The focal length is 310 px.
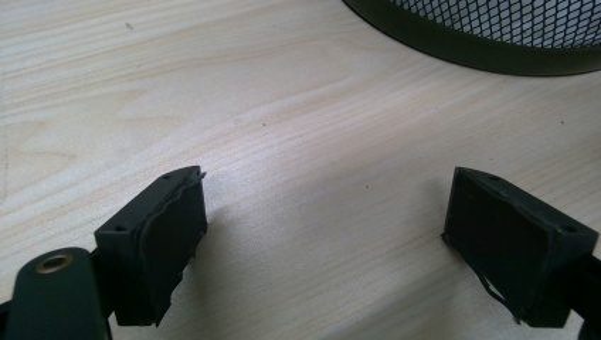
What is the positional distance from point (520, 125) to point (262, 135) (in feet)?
0.345

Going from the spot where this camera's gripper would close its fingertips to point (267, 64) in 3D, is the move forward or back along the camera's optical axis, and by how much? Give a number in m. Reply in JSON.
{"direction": "forward", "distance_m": 0.026}

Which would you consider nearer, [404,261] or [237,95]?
[404,261]

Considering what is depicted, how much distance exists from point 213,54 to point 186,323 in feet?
0.367

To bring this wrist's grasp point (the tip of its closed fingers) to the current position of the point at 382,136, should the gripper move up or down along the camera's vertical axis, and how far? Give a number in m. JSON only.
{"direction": "up", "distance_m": 0.021}

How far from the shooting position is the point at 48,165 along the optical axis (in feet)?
0.376

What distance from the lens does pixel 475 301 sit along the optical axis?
94mm

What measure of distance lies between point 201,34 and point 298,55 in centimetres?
4.9

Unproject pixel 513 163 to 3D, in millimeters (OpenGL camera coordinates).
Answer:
(81, 3, -117)

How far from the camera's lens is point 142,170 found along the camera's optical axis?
0.114 metres

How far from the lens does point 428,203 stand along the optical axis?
4.29 inches

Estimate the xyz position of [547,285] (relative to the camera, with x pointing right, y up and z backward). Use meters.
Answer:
(0.051, -0.024, -0.063)

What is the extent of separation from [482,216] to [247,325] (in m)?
0.072

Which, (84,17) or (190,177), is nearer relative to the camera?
(190,177)

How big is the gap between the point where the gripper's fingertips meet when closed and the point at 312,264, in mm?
28

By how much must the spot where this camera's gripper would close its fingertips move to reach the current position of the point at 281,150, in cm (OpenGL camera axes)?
(-1.7, 1.5, -0.5)

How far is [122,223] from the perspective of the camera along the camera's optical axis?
6.0 centimetres

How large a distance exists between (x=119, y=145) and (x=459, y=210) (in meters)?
0.122

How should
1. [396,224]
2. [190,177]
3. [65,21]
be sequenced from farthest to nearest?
[65,21] > [396,224] > [190,177]

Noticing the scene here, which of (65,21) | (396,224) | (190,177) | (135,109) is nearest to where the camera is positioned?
(190,177)

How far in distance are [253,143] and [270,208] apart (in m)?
0.028

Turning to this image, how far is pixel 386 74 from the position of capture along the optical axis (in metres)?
0.137

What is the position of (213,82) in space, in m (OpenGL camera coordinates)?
(-0.038, 0.038, -0.134)

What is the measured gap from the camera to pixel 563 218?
2.53 inches

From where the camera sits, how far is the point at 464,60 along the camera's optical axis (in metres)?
0.136

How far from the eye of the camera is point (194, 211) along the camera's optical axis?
0.081 meters
